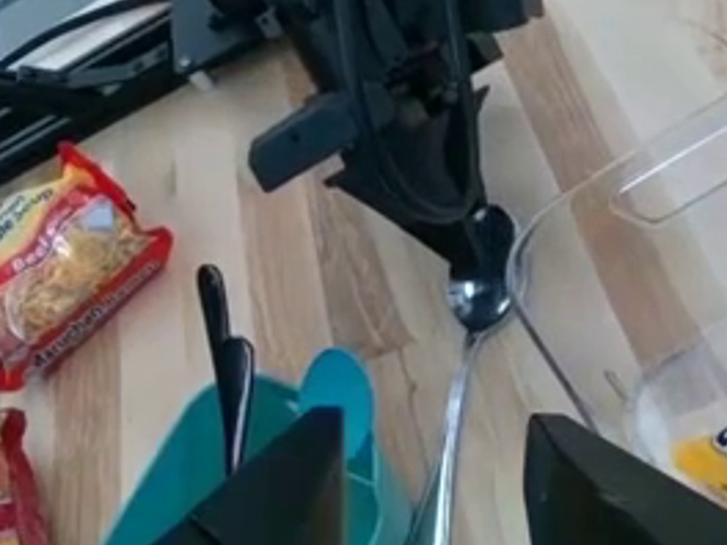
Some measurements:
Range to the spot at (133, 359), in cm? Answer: 50.9 centimeters
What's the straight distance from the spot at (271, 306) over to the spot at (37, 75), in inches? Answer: 11.3 inches
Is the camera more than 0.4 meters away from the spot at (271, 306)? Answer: yes
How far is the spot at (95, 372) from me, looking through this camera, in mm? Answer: 517 millimeters
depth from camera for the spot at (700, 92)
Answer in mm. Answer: 434 millimeters
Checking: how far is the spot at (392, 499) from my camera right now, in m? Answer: 0.352 meters
